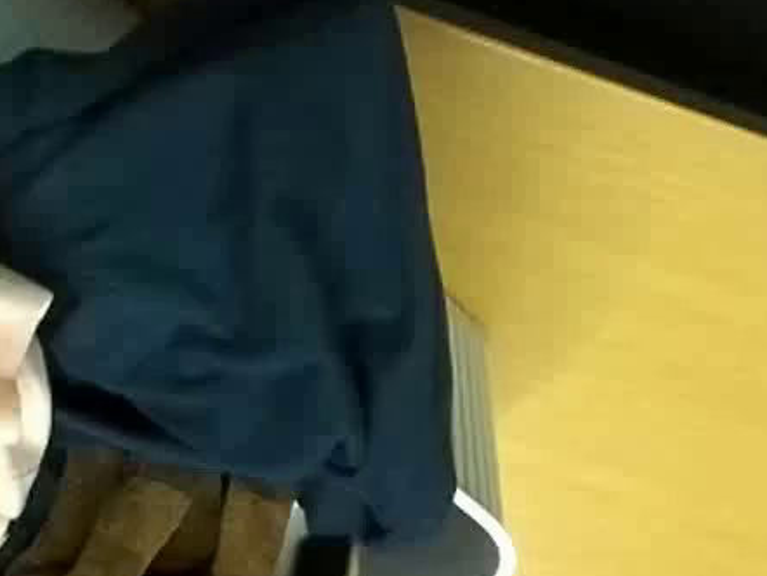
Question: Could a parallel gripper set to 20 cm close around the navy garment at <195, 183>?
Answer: Yes.

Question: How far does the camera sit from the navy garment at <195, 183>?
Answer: 0.374 m.

